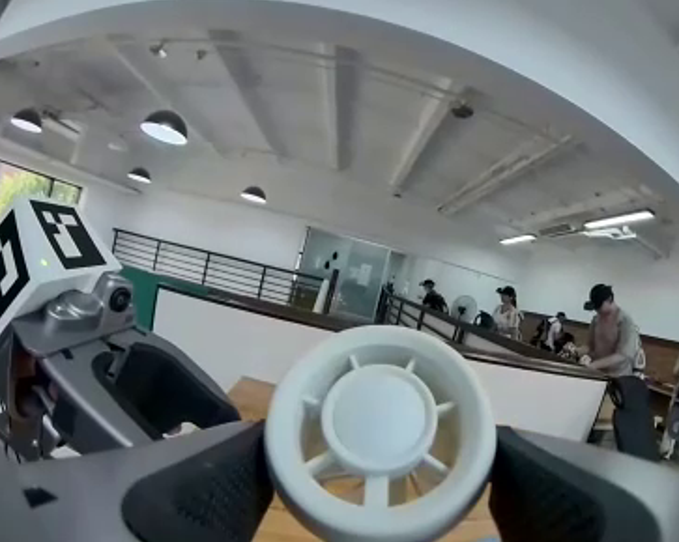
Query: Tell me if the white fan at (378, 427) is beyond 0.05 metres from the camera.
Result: yes
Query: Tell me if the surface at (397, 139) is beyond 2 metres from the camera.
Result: yes
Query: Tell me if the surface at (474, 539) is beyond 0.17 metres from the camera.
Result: yes
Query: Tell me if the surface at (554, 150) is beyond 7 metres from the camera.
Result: no
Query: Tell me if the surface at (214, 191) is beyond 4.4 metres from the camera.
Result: yes
